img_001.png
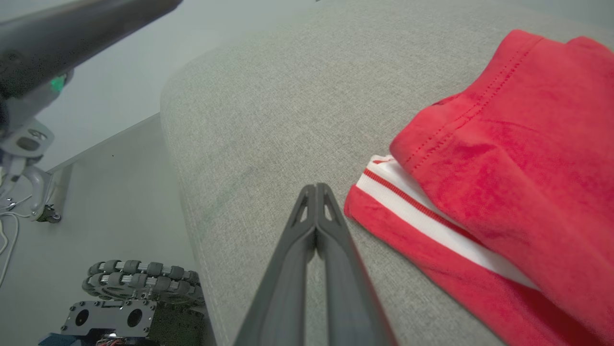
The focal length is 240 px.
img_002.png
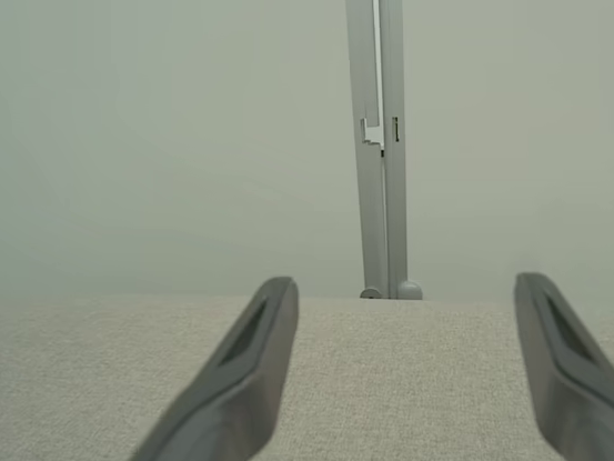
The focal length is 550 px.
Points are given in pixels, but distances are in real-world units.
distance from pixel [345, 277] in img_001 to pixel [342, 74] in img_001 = 23.2 centimetres.
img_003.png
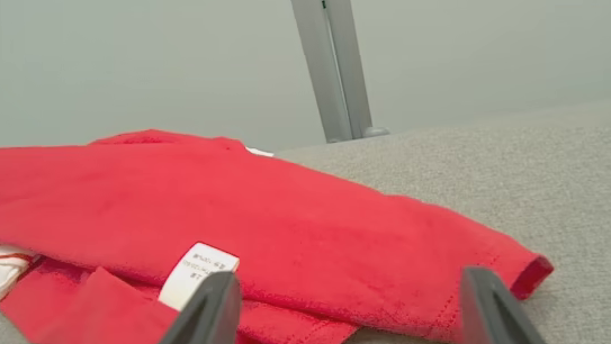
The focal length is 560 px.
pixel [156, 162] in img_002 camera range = 90.6 centimetres.
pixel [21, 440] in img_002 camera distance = 37.8 centimetres.
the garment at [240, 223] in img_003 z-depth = 29.3 centimetres.
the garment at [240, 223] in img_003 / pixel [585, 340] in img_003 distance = 17.3 centimetres.
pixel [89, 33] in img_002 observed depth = 86.2 centimetres.
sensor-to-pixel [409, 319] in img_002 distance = 49.0 centimetres.
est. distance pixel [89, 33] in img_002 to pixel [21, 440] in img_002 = 65.9 centimetres.
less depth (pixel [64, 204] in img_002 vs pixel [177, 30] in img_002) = Pixel [177, 30] in img_002.
